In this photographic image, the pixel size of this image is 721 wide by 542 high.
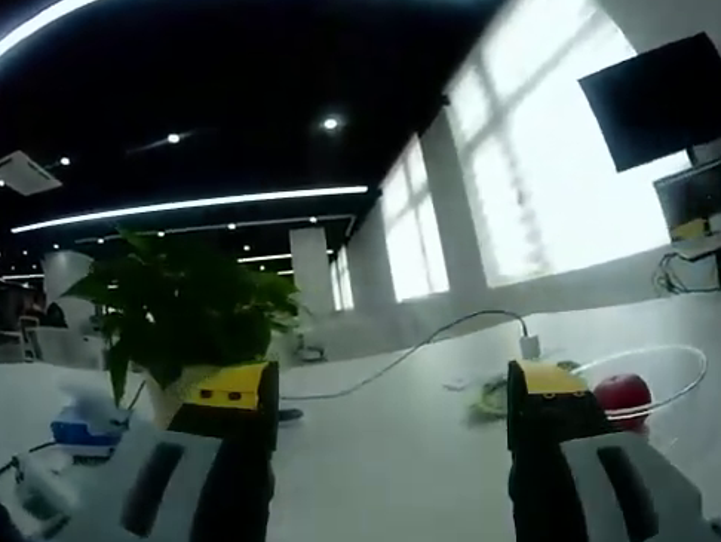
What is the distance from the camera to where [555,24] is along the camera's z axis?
3.720 feet

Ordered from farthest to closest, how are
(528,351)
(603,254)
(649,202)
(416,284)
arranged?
(416,284), (603,254), (649,202), (528,351)

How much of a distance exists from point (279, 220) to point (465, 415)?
5193 mm

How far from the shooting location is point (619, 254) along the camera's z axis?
113.6 centimetres

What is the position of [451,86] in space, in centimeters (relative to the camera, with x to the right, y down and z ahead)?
(79.5, -164.5, 237.8)

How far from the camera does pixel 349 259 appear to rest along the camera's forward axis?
21.204 feet

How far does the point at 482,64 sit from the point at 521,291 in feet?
5.748

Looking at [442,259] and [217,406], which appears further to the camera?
[442,259]

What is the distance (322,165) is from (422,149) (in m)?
1.342

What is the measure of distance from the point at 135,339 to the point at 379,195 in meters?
4.683

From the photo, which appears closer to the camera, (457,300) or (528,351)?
(528,351)

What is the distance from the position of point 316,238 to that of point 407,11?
4.336 metres

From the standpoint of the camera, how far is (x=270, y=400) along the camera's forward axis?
10.7cm

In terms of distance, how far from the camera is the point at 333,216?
5.613 meters

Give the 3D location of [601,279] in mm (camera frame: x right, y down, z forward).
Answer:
(1223, 83, 1260)

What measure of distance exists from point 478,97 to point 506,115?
0.398 meters

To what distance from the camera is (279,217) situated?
523.3 centimetres

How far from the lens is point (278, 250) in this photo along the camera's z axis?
5.932 metres

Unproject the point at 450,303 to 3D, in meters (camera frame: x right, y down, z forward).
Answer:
(0.850, 0.322, 2.906)

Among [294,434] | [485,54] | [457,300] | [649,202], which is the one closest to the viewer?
[294,434]

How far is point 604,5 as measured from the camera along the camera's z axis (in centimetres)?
76.5

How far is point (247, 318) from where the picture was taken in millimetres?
432

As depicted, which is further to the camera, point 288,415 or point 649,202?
point 649,202
